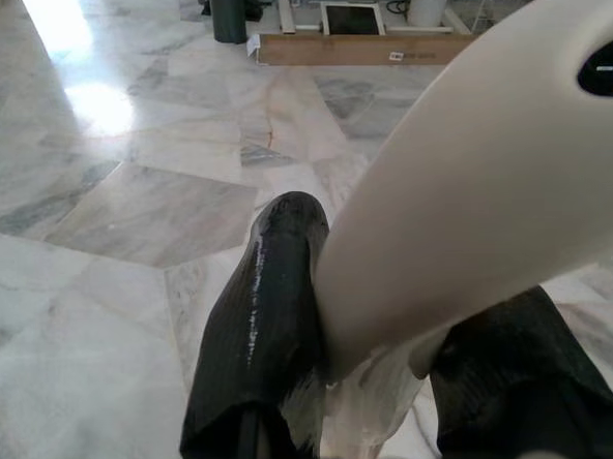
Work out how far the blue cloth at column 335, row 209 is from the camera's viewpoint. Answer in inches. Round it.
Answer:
No blue cloth in view, so I can't say.
Locate the cream dustpan handle and estimate the distance from the camera (inches).
Answer:
column 467, row 172, 3 inches
